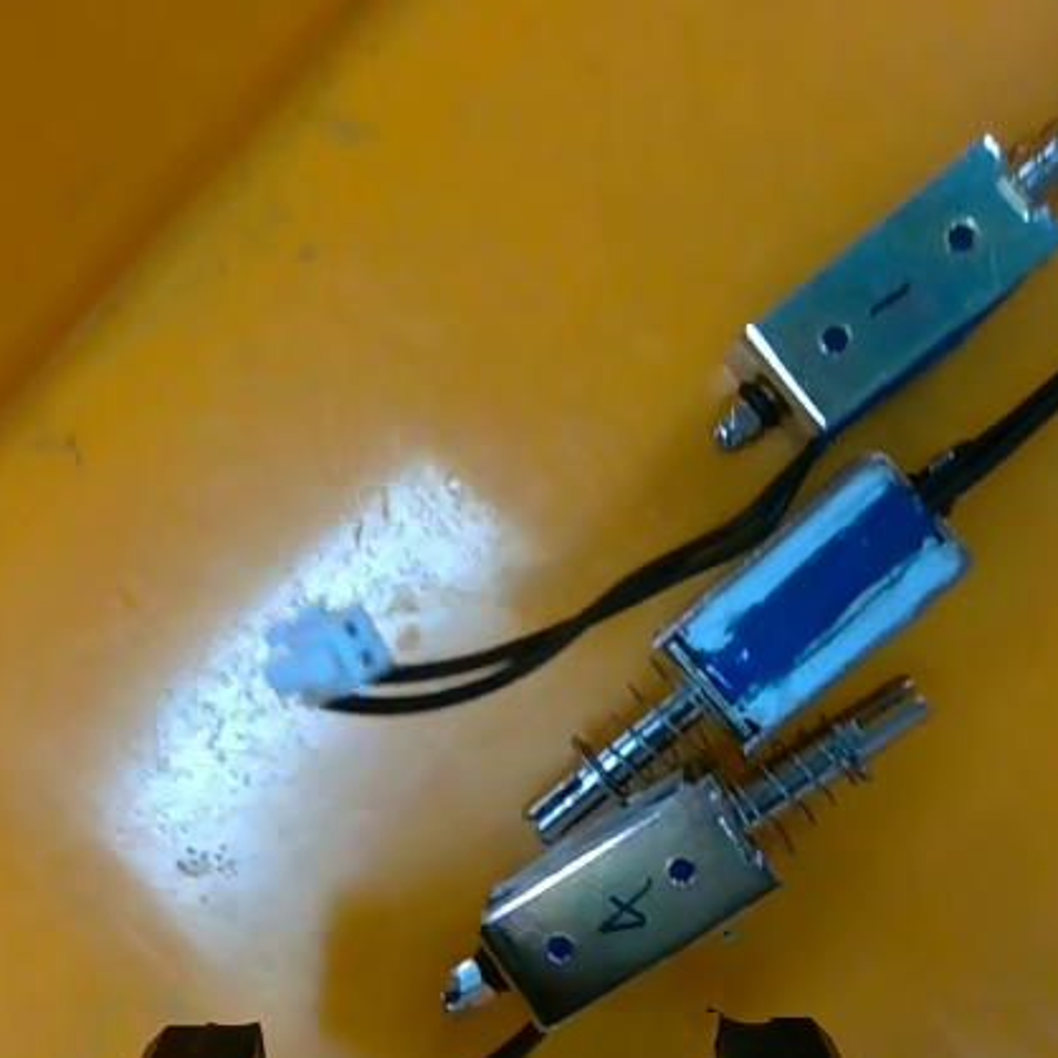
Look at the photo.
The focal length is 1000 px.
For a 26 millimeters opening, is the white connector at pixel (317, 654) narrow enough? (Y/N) Y.
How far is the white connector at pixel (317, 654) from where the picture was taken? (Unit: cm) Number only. 12.1
